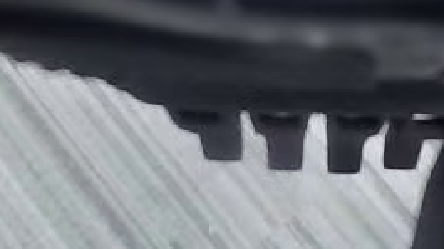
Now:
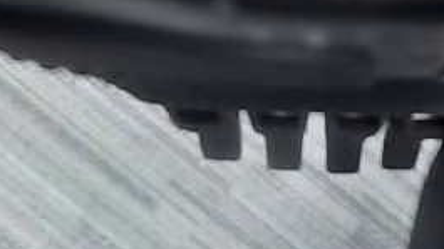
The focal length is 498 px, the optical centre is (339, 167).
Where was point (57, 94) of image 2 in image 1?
[82, 132]
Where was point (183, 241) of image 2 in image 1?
out of view
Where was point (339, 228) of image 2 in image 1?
out of view
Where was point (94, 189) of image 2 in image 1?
[93, 238]
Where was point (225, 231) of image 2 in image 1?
out of view
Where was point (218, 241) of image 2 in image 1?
out of view
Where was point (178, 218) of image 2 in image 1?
out of view
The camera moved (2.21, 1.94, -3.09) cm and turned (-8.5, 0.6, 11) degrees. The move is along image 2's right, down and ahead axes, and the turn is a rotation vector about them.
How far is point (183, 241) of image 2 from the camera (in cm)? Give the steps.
Same point in image 1: out of view, so can't triangulate
Depth by eye ≈ 54.6 cm
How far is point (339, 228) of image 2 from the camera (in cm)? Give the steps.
Same point in image 1: out of view, so can't triangulate
Depth by eye ≈ 59.4 cm
